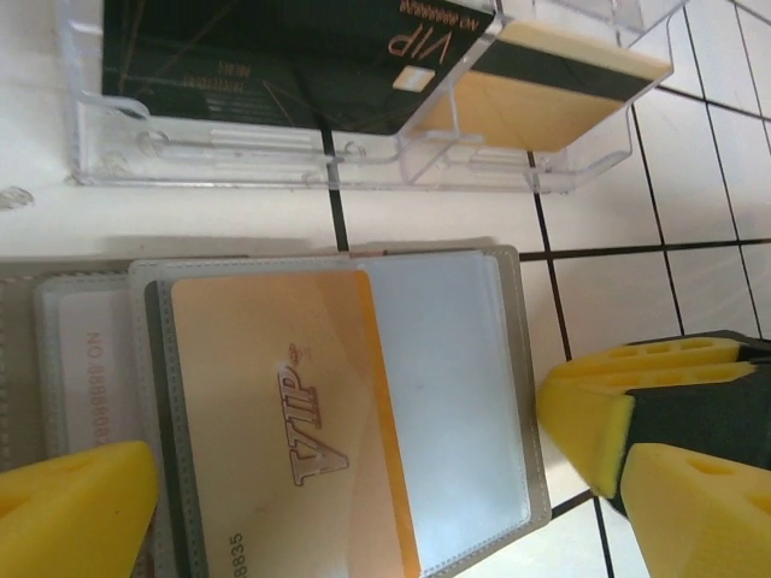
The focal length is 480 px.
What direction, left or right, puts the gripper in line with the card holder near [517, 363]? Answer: right
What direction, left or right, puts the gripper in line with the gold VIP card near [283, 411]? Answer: left
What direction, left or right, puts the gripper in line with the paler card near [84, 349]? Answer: left
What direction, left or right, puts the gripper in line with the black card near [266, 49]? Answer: left
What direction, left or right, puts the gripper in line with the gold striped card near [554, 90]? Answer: right
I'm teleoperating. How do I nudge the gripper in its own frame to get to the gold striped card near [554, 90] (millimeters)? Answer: right 58 / up 62 / forward 113
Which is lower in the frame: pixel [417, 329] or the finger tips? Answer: the finger tips
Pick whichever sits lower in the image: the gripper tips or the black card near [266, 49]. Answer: the gripper tips
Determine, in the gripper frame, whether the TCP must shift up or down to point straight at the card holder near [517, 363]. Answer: down
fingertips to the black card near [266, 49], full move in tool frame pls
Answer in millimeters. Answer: left 30 / up 74 / forward 58
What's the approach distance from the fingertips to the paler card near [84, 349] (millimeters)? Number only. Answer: 22
